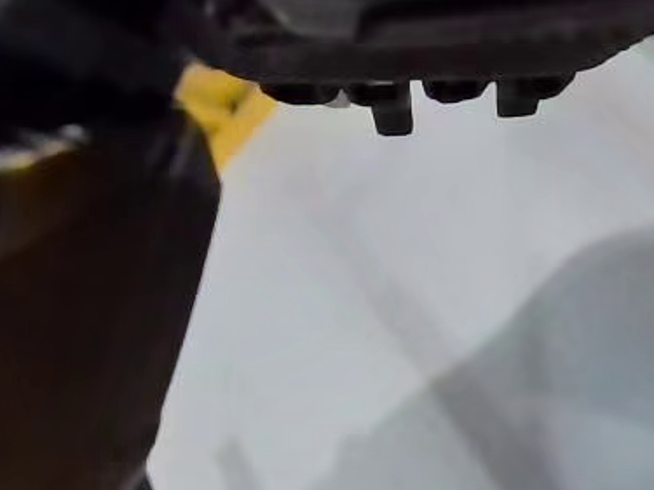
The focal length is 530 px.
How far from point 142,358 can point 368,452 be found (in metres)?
0.84

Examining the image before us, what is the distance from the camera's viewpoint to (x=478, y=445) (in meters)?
0.79

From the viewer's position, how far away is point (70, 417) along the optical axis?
0.198ft

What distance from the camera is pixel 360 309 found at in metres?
0.80

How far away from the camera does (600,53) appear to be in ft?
0.22

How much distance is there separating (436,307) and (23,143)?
2.410ft

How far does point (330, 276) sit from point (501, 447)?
35.1 centimetres

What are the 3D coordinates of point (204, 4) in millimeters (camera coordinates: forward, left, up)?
(56, 13, 26)

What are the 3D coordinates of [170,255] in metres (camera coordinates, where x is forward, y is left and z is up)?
(0.063, 0.018, -0.001)

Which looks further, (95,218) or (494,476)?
(494,476)

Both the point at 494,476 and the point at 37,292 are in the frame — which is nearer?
the point at 37,292

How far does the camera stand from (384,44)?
0.07m

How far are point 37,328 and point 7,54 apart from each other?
26 millimetres

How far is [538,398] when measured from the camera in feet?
2.46

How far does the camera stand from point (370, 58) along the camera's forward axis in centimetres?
7.1

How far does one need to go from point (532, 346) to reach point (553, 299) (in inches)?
2.94

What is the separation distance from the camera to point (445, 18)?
0.06 meters

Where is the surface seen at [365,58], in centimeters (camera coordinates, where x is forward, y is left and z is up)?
(7.1, -0.5, 2.6)

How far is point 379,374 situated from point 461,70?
0.77 metres

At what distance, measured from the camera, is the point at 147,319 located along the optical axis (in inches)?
2.48
